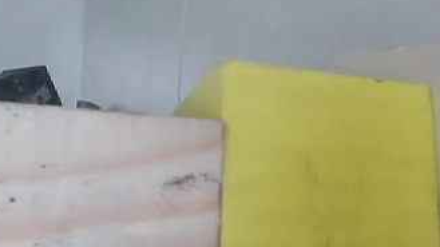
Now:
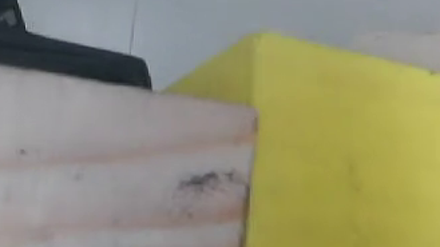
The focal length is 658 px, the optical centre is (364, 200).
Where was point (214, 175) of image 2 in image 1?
[192, 176]
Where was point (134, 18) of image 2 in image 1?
[182, 64]
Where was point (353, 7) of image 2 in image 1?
[361, 34]
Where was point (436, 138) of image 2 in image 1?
[382, 135]
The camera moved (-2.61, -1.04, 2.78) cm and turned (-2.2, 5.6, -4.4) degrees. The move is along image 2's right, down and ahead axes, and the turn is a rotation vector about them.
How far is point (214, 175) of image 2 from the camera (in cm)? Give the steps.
Same point in image 1: (192, 176)
Lens distortion: small
Without the rotation = (192, 176) rotated by (2.2, -5.6, 4.4) degrees = (124, 133)
Parallax in x = 124 - 214 = -90 px
Pixels from centre = 124 - 364 = -240 px
Depth = (focal length * move right - pixels from centre * move ahead) / parallax = (658 * (-2.61) - (-240) * 2.78) / (-90) = (-1717.38 - (-667.2)) / (-90) = -1050.18 / (-90) = 11.7 cm
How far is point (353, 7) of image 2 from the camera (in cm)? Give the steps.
Same point in image 1: (361, 34)
Lens distortion: small
Without the rotation = (361, 34) rotated by (2.2, -5.6, 4.4) degrees = (310, 4)
Parallax in x = 310 - 353 = -43 px
Pixels from centre = 310 - 364 = -54 px
Depth = (focal length * move right - pixels from centre * move ahead) / parallax = (658 * (-2.61) - (-54) * 2.78) / (-43) = (-1717.38 - (-150.12)) / (-43) = -1567.26 / (-43) = 36.4 cm
